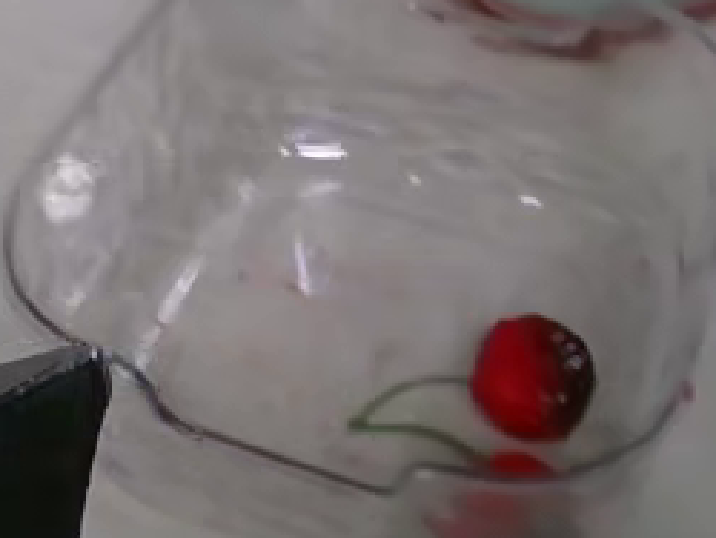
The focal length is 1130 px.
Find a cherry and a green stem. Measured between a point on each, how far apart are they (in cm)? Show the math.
Cherry: at (537, 373), depth: about 28.2 cm
Green stem: at (416, 384), depth: about 30.2 cm
Gap in the image plane: about 3.0 cm
Depth gap = 30.2 - 28.2 = 2.0 cm
Total distance = sqrt(gap in the image plane^2 + depth gap^2) = sqrt(3.0^2 + 2.0^2) = 3.6 cm
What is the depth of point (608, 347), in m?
0.312
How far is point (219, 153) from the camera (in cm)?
33.6
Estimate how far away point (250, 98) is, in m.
0.347
